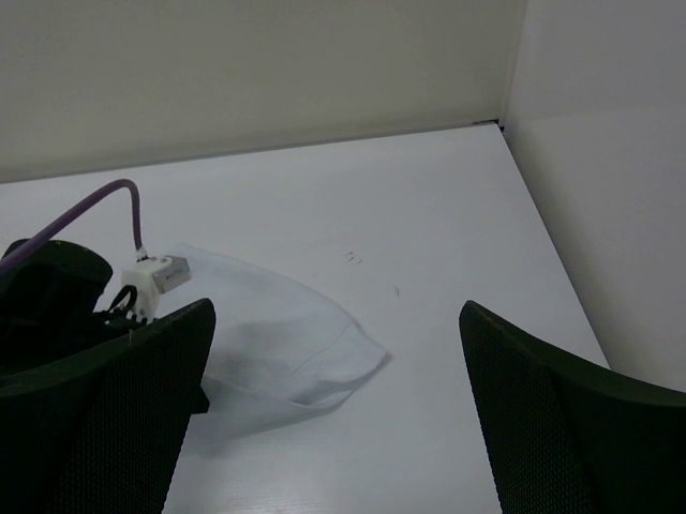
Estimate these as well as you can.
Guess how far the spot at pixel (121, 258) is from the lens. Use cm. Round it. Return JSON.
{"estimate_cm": 68}

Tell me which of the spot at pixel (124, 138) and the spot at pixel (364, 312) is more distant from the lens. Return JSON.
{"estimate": "spot at pixel (124, 138)"}

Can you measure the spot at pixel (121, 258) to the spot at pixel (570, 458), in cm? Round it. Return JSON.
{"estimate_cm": 73}

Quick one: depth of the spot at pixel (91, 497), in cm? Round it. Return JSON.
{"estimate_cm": 8}

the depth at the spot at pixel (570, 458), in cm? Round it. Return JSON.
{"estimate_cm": 7}

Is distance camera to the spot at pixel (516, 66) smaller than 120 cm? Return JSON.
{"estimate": true}

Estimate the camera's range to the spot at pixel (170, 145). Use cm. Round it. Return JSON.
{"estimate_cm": 82}

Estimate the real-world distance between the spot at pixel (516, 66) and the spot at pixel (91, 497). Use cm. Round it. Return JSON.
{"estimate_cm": 81}

